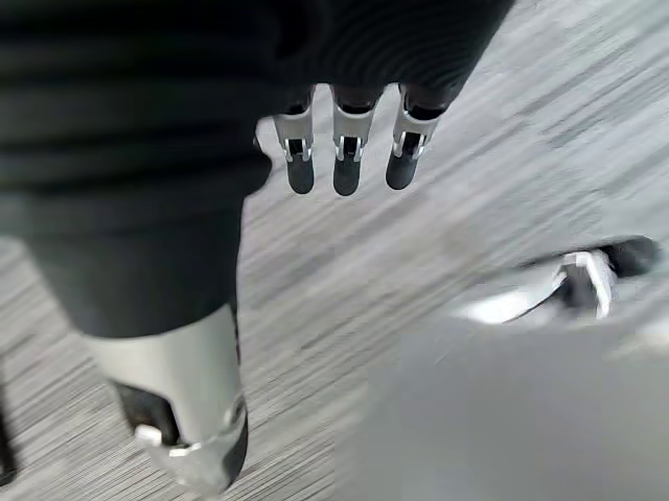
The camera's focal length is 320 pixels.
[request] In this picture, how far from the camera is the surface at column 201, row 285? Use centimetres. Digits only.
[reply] 6.3
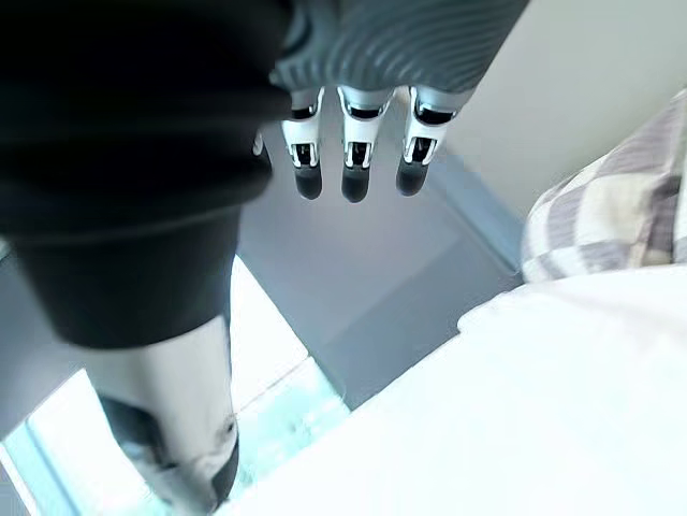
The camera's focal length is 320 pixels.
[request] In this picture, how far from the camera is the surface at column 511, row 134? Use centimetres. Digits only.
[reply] 78.2
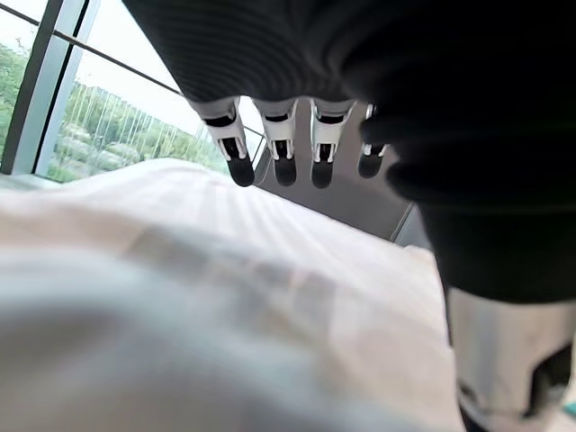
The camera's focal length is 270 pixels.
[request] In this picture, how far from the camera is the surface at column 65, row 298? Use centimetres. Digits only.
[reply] 10.1
